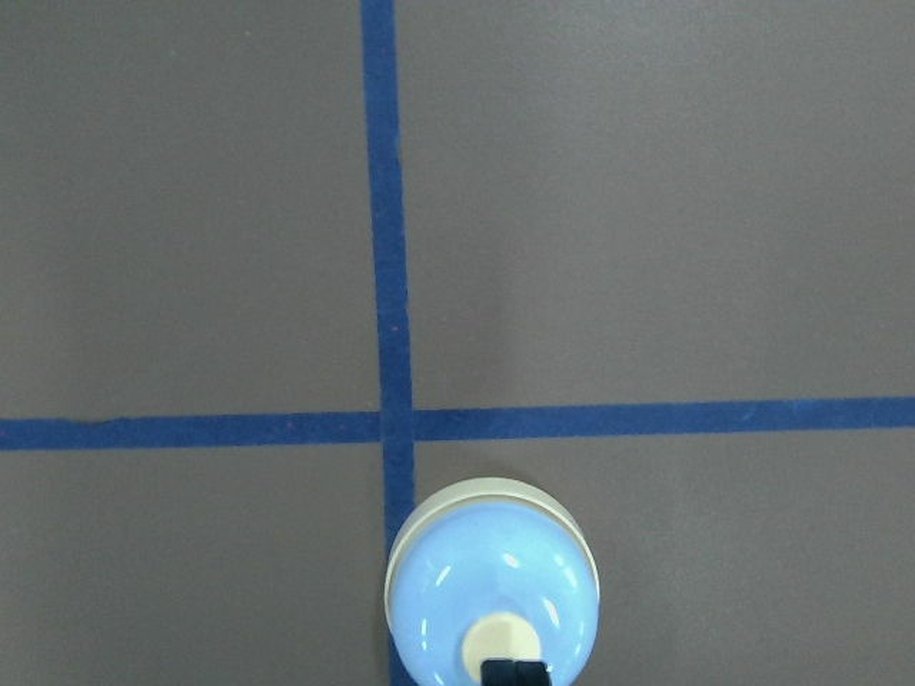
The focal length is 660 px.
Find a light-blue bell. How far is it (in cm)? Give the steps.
Location: (495, 585)
Edges: (385, 581), (599, 581)
Size in pixels = 599 − 385 = 214 px
True size ≈ 6.2 cm
Depth = focal length × true size ÷ size in pixels = 660 × 6.2 ÷ 214 = 19.1 cm
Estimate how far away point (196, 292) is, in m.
0.20
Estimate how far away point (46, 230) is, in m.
0.20
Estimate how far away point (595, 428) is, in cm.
20.8
